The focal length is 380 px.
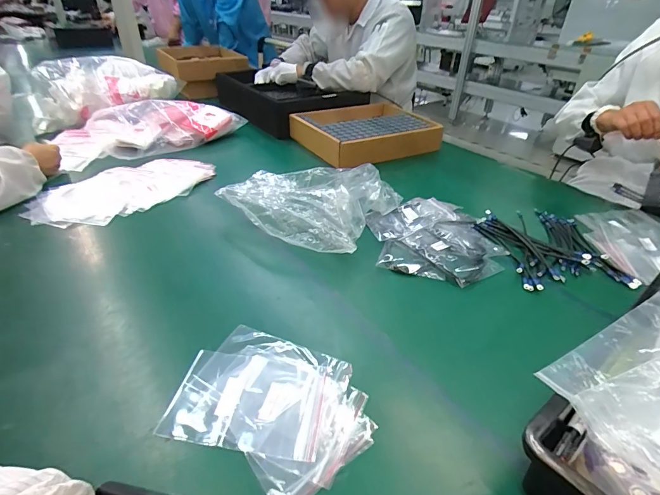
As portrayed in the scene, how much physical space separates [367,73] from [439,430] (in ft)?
3.700

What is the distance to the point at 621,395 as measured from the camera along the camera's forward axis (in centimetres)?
35.2

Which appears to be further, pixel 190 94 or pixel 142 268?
pixel 190 94

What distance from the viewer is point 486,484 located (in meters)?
0.388

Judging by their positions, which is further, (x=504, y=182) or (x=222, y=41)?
(x=222, y=41)

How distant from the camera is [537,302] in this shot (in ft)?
2.044

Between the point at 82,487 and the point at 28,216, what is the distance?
66.4cm

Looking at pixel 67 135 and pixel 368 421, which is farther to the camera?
pixel 67 135

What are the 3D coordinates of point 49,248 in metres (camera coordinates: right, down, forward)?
(-0.522, 0.002, 0.715)

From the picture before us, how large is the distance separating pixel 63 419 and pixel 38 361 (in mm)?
122

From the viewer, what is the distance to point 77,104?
4.123 feet

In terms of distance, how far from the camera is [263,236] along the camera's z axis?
2.446 feet

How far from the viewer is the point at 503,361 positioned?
1.778ft

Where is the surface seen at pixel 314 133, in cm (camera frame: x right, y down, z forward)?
(-4.7, -34.6, 116.4)

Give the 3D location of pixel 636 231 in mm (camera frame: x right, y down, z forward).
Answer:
(645, -33, 810)

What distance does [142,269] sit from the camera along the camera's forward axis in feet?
2.314

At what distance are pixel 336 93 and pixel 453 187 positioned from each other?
51.9cm

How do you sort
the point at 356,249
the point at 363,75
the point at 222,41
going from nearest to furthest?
1. the point at 356,249
2. the point at 363,75
3. the point at 222,41

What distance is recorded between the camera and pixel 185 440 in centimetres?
40.7

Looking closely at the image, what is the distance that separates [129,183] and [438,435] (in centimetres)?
84.7

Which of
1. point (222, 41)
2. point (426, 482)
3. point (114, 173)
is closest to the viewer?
point (426, 482)

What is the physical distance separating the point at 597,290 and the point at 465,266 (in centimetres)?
21.7

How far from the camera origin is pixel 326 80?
51.37 inches
